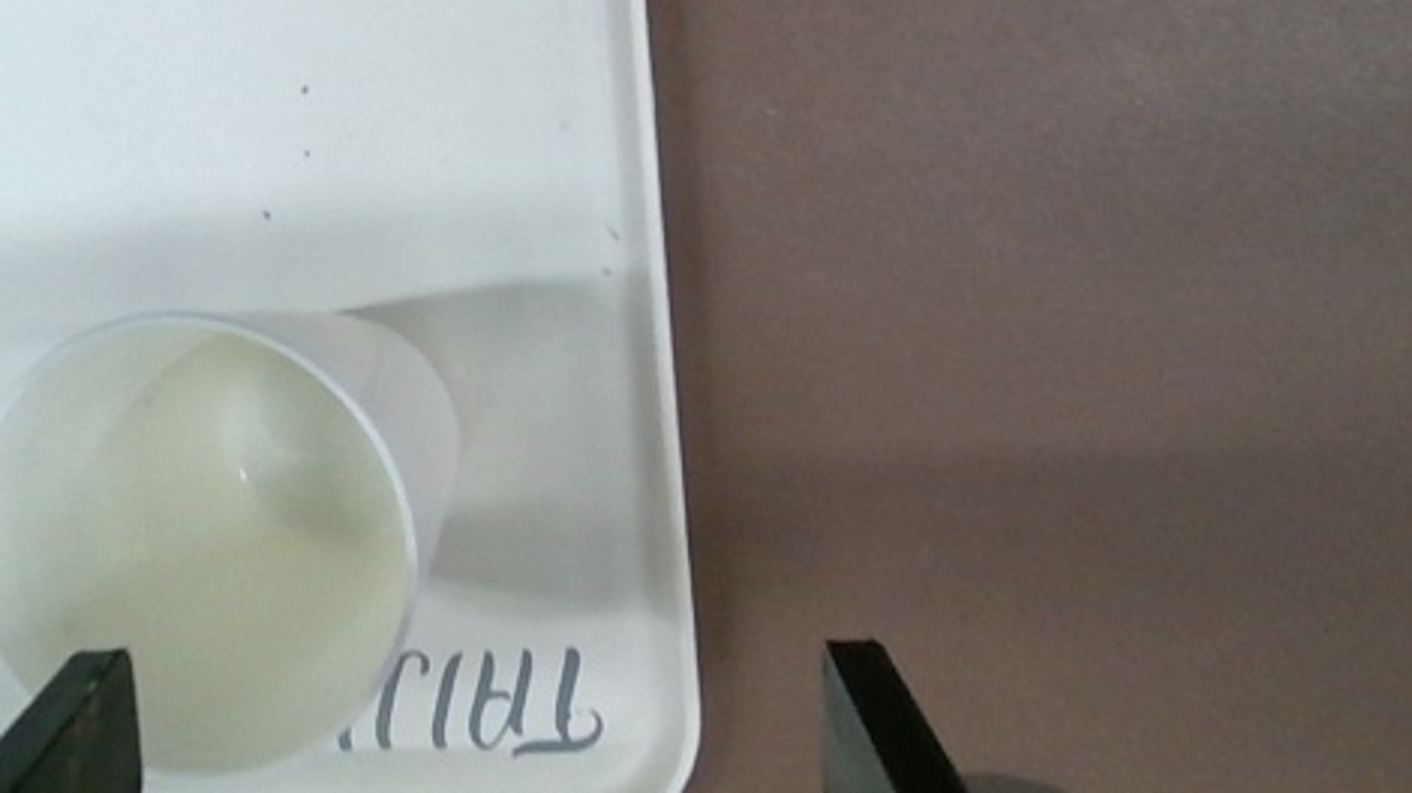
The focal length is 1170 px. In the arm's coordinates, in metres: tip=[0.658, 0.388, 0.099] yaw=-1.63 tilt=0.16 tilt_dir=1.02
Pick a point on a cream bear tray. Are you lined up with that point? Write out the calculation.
Cream bear tray: at (337, 58)
Spot straight below the gripper: (568, 490)
Error right in the image ≈ -0.051 m
Error up in the image ≈ 0.098 m
Image right, in the arm's axes = (cos(yaw), sin(yaw)) = (cos(-1.63), sin(-1.63)) = (-0.059, -0.998)
Image up, in the arm's axes = (-sin(yaw), cos(yaw)) = (0.998, -0.059)
Move = error right × image right + error up × image up = -0.051 × (-0.059, -0.998) + 0.098 × (0.998, -0.059) = (0.101, 0.045) m
Target = tip + move = (0.658, 0.388) + (0.101, 0.045) = (0.759, 0.433) m
Length of the move = √(0.101² + 0.045²) = 0.111 m
Lined up (within 0.02 m)? 0.111 ≥ 0.02, so no
